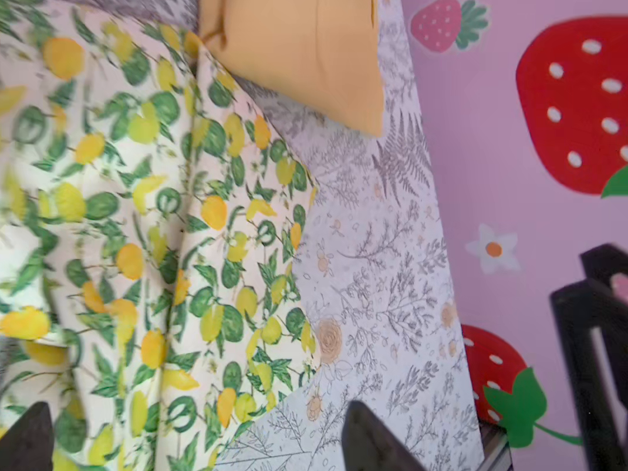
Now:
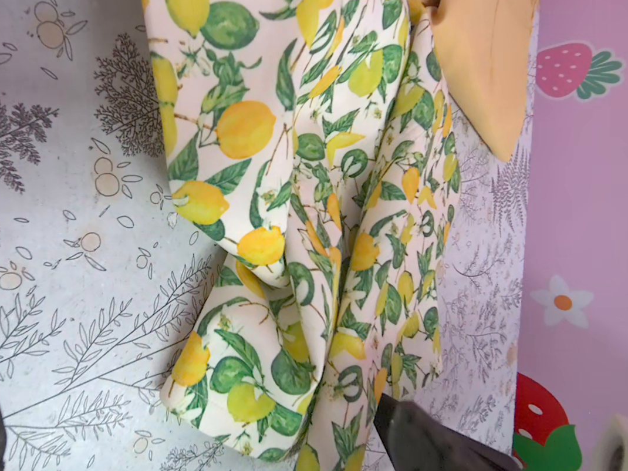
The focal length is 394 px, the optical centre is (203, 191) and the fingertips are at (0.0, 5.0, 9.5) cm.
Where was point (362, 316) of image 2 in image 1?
[183, 348]
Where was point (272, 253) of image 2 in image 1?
[37, 328]
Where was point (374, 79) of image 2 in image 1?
[154, 126]
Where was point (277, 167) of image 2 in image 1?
[3, 258]
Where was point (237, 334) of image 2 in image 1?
[27, 406]
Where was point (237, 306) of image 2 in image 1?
[22, 381]
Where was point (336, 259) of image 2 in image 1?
[127, 308]
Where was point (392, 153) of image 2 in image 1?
[192, 186]
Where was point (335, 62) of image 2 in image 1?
[82, 134]
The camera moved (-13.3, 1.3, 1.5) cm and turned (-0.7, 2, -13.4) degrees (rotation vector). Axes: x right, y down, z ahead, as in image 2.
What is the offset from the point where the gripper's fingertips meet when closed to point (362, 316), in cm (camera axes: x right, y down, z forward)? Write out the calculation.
Same point in image 1: (183, 348)
Lens distortion: small
With the camera's turn undone = (183, 348) rotated by (0.7, -2, 13.4) degrees = (134, 333)
Shift in x = 134 - 362 = -228 px
Pixels from centre = 134 - 203 = -69 px
Depth = (focal length · move right - pixels from centre · move ahead) / shift = (394 · (-13.3) - (-69) · 1.5) / (-228) = (-5240.2 - (-103.5)) / (-228) = -5136.7 / (-228) = 22.5 cm
Right of the camera ≈ 9.1 cm
Down from the camera ≈ 6.7 cm
From the fingertips = (right, down, depth) - fingertips = (9.1, 6.7, 22.5) - (0.0, 5.0, 9.5) = (9.1, 1.7, 13.0) cm
Between the fingers? no
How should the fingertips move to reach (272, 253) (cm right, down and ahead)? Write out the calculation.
Same point in image 1: (37, 328)
Lens distortion: small
With the camera's turn undone = (37, 328) rotated by (0.7, -2, 13.4) degrees = (-6, 281)
Shift in x = -6 - 272 = -278 px
Pixels from centre = -6 - 203 = -209 px
Depth = (focal length · move right - pixels from centre · move ahead) / shift = (394 · (-13.3) - (-209) · 1.5) / (-278) = (-5240.2 - (-313.5)) / (-278) = -4926.7 / (-278) = 17.7 cm
Right of the camera ≈ 3.1 cm
Down from the camera ≈ 2.6 cm
From the fingertips = (right, down, depth) - fingertips = (3.1, 2.6, 17.7) - (0.0, 5.0, 9.5) = (3.1, -2.4, 8.2) cm
Between the fingers? no
